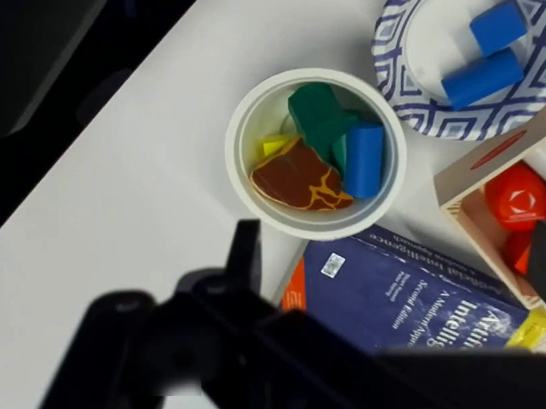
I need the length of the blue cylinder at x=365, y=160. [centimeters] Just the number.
7.0
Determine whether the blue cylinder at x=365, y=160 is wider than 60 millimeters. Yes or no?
no
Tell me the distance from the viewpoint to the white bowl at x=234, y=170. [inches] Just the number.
17.4
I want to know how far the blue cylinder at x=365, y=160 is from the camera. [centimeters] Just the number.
43.6
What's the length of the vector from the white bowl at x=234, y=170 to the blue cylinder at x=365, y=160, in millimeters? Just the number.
116
